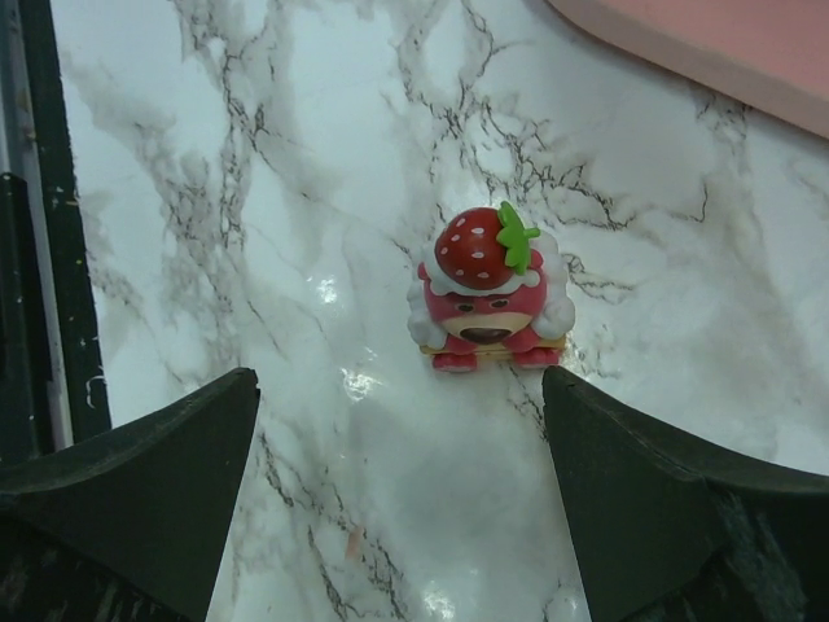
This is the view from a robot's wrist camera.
Query: How distant is the strawberry bear toy from the gripper fingertips?
(A) 0.054 m
(B) 0.027 m
(C) 0.077 m
(D) 0.038 m
Result: (D)
